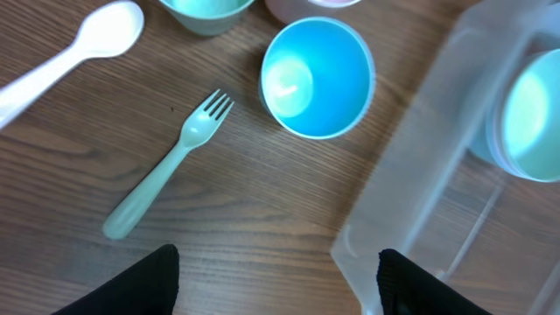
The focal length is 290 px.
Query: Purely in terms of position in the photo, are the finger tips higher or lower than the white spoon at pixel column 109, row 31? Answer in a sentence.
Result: In the photo, the finger tips appear lower than the white spoon at pixel column 109, row 31.
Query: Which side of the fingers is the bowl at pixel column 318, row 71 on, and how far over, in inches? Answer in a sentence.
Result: Compared with the fingertips, the bowl at pixel column 318, row 71 sits off to the side by 1.3 inches right.
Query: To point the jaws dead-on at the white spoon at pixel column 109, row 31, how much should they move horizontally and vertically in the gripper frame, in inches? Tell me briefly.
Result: Move the gripper 5.2 inches left and 2.5 inches up.
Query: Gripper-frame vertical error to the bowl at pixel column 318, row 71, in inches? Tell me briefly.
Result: Go 1.2 inches up.
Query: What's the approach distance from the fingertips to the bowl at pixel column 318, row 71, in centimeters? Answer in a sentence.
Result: Along where the gripper points, the separation between its tips and the bowl at pixel column 318, row 71 is 18.6 centimeters.
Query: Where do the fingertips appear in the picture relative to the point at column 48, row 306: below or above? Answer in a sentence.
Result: In the picture, the fingertips are above the point at column 48, row 306.
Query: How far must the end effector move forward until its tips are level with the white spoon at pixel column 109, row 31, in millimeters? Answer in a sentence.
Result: Projected onto the approach axis, the distance from the fingertips to the white spoon at pixel column 109, row 31 comes to 170 millimeters.
